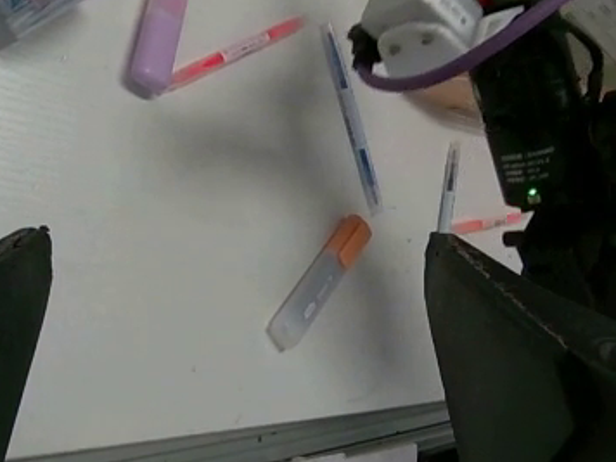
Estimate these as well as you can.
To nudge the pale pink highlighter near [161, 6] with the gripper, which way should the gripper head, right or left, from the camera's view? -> left
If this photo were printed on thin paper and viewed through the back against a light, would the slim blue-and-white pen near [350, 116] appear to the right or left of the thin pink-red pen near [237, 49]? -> left
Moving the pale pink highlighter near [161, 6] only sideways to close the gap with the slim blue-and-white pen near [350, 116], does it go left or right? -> right
